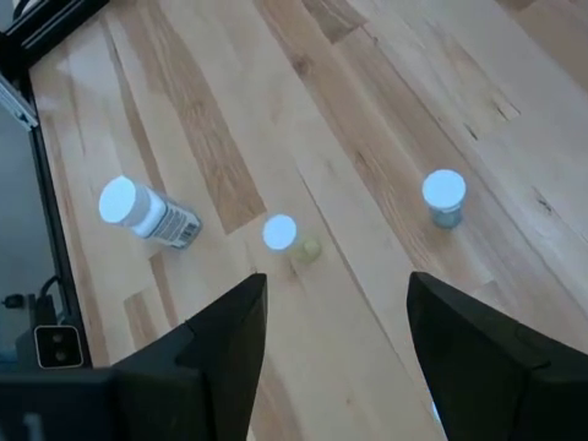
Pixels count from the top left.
[request] In the real world, how wide is the white cap at 441,188? No need to be exact. Write numbers in words.
[reply] One inch.
[request] Is the breadth of the small white-capped bottle at 134,207 smaller than 2.3 inches?
[reply] Yes.
[request] Which of the two, the white cap at 441,188 or the small white-capped bottle at 134,207, is further from the camera?
[reply] The small white-capped bottle.
[request] Tell me how long the small white-capped bottle at 134,207 is, end to end. No need to be exact. Write numbers in words.
[reply] Four inches.
[request] need distance the white cap at 441,188 to the small white-capped bottle at 134,207
No need to be exact. Write numbers in words.
[reply] Nine inches.
